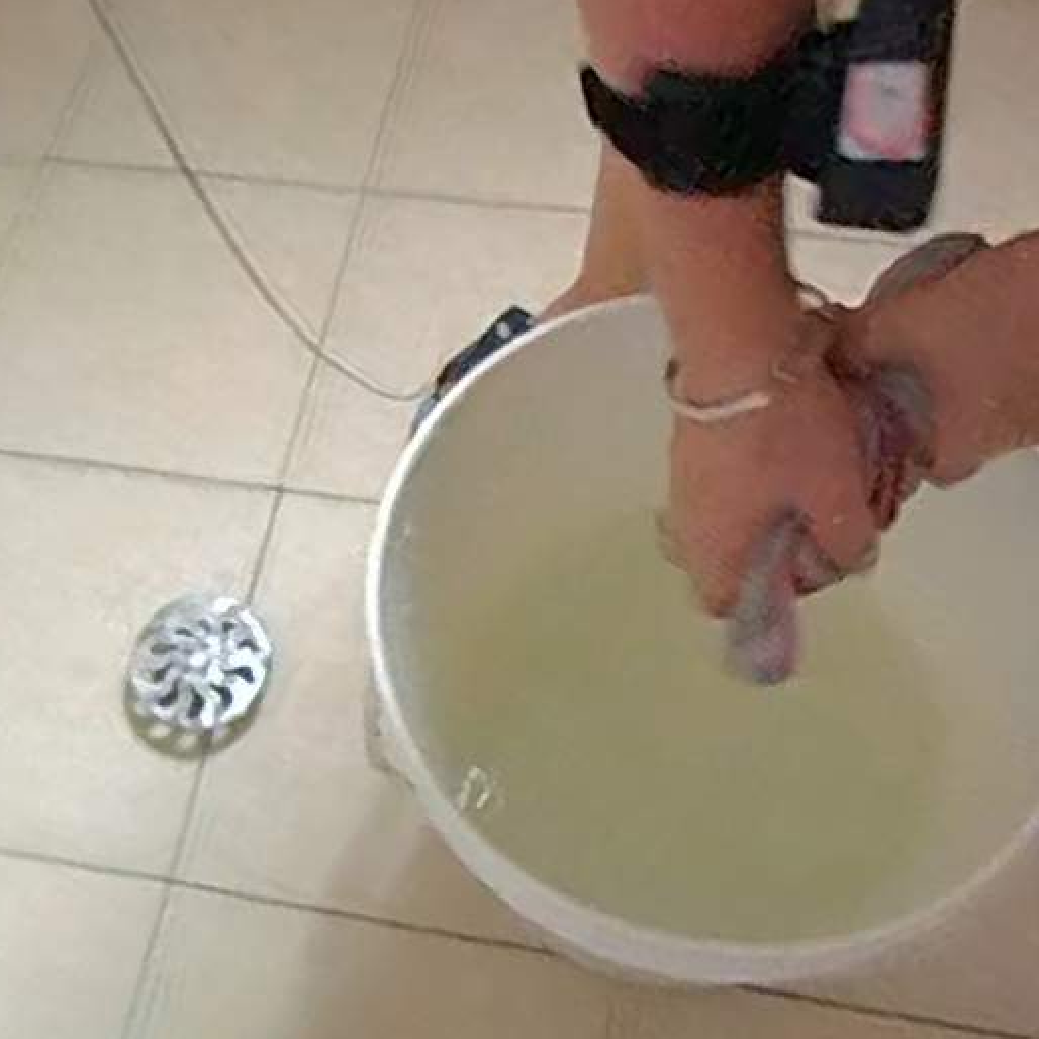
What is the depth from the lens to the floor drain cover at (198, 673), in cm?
82.8
